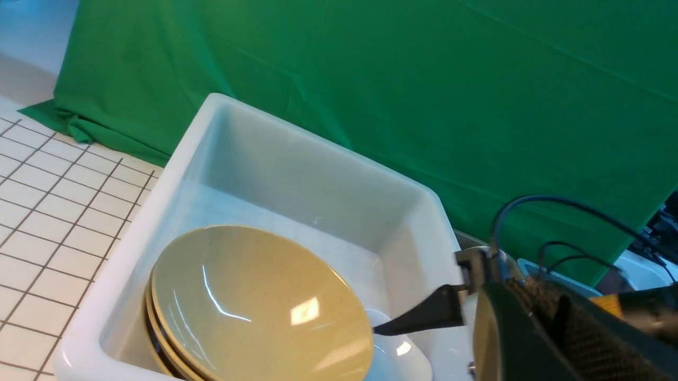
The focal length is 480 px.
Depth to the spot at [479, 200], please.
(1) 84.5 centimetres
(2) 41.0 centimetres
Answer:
(1)
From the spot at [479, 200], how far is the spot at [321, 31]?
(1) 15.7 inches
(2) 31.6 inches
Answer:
(1)
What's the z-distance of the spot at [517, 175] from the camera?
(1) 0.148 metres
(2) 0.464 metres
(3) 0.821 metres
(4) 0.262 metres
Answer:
(3)
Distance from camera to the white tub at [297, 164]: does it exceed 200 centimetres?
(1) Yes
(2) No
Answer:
(2)
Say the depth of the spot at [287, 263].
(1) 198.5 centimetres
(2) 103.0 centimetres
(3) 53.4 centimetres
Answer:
(3)
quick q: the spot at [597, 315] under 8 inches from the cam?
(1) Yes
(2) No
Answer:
(1)
